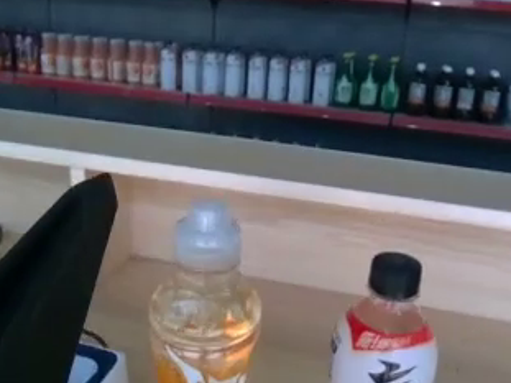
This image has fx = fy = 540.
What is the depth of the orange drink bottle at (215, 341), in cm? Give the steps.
True size: about 6.3 cm
Endpoints: (151, 341), (255, 341)
Size in the image = 255 - 151 = 104 px
Depth = focal length * true size / size in the image = 540 * 6.3 / 104 = 32.7 cm
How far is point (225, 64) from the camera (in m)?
2.17
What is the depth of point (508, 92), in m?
1.90
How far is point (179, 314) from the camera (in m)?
0.32
